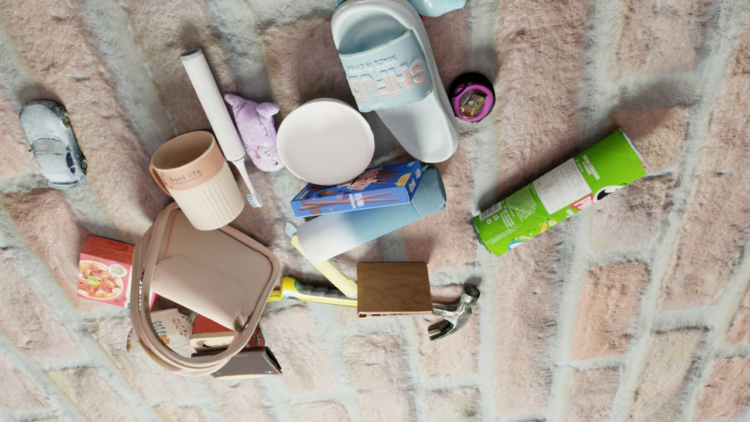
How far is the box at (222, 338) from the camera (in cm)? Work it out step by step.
Edges: (189, 342), (265, 342)
Real size parallel to the image plane ≈ 12.9 cm
Apparent size = 265 - 189 = 76 px
Focal length ≈ 540 px
Distance from the camera = focal length × real size / apparent size = 540 × 12.9 / 76 = 91.7 cm
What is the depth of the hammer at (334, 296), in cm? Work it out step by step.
Edges: (269, 300), (472, 310)
Real size parallel to the image plane ≈ 33.8 cm
Apparent size = √((472 - 269)² + (310 - 300)²) = 203 px
Distance from the camera = focal length × real size / apparent size = 540 × 33.8 / 203 = 89.9 cm
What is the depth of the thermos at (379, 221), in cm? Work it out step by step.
Edges: (300, 248), (444, 185)
Real size parallel to the image plane ≈ 22.2 cm
Apparent size = √((444 - 300)² + (248 - 185)²) = 157 px
Distance from the camera = focal length × real size / apparent size = 540 × 22.2 / 157 = 76.4 cm
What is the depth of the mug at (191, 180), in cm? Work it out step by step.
Edges: (173, 138), (218, 228)
Real size parallel to the image plane ≈ 13.3 cm
Apparent size = √((218 - 173)² + (228 - 138)²) = 101 px
Distance from the camera = focal length × real size / apparent size = 540 × 13.3 / 101 = 71.1 cm
